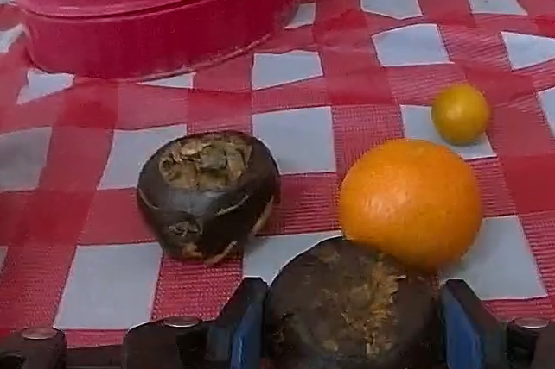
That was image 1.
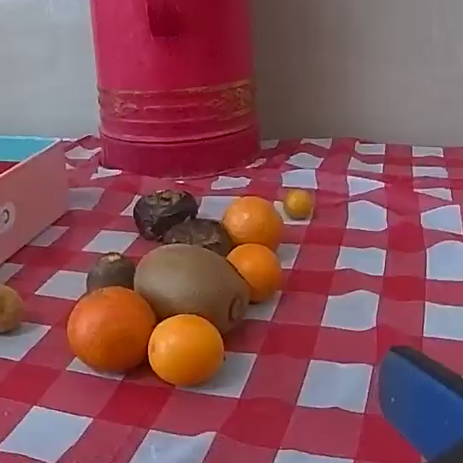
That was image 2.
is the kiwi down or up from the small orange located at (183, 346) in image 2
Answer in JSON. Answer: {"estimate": "up"}
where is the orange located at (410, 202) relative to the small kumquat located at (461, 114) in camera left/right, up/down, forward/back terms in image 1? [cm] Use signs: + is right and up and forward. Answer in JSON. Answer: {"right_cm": -2.3, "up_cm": -2.5, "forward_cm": -6.2}
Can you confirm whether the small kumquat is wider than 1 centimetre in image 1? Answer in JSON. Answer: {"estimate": true}
